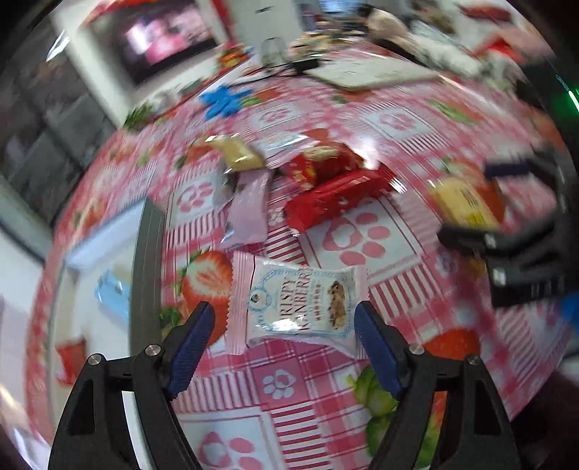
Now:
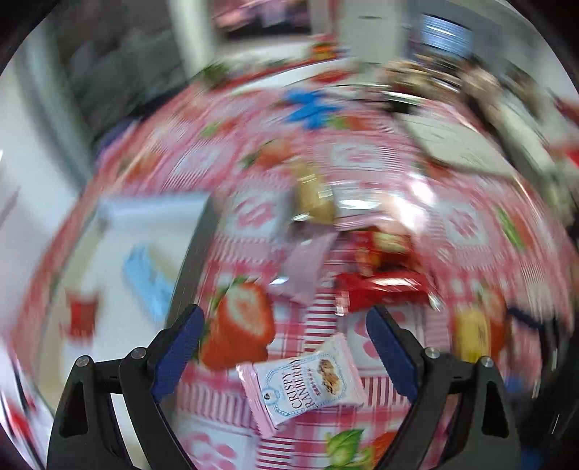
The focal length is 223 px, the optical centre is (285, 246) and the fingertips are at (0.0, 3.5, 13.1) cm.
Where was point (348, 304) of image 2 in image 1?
[302, 222]
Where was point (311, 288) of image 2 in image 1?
[261, 226]
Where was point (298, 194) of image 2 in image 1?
[225, 159]
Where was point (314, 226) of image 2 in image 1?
[247, 176]
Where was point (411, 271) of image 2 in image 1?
[358, 170]
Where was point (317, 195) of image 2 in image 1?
[239, 148]
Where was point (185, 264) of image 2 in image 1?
[137, 260]
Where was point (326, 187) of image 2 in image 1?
[248, 144]
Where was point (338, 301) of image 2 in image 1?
[293, 226]
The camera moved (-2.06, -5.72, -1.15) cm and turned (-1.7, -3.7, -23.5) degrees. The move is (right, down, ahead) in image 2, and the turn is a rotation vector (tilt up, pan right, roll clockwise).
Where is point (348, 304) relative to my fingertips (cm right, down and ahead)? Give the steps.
Same point in image 1: (302, 222)
Lens distortion: small
Without the rotation = (302, 222) rotated by (1.7, 3.7, 23.5) degrees = (326, 227)
Shift in y = 227 − 304 = -77 px
Pixels from centre = 227 − 246 = -19 px
Depth = (focal length × move down − pixels from centre × move ahead) ÷ shift = (223 × (-5.72) − (-19) × (-1.15)) ÷ (-77) = (-1275.56 − 21.85) ÷ (-77) = -1297.41 ÷ (-77) = 16.8 cm
Right of the camera ≈ 5.1 cm
Down from the camera ≈ 4.6 cm
Offset = (right, down, depth) − fingertips = (5.1, 4.6, 16.8) − (0.0, 3.5, 13.1) = (5.1, 1.1, 3.7) cm
Between the fingers? no
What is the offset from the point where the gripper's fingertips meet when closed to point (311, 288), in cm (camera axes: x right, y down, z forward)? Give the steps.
Same point in image 1: (261, 226)
Lens distortion: small
Without the rotation = (261, 226) rotated by (1.7, 3.7, 23.5) degrees = (286, 215)
Shift in y = 215 − 288 = -73 px
Pixels from centre = 215 − 246 = -31 px
Depth = (focal length × move down − pixels from centre × move ahead) ÷ shift = (223 × (-5.72) − (-31) × (-1.15)) ÷ (-73) = (-1275.56 − 35.65) ÷ (-73) = -1311.21 ÷ (-73) = 18.0 cm
Right of the camera = (x − centre x) × depth ÷ focal length = (311 − 285) × 18.0 ÷ 223 = 2.1 cm
Down from the camera = (y − centre y) × depth ÷ focal length = (288 − 246) × 18.0 ÷ 223 = 3.4 cm
Offset = (right, down, depth) − fingertips = (2.1, 3.4, 18.0) − (0.0, 3.5, 13.1) = (2.1, -0.1, 4.9) cm
Between the fingers? no
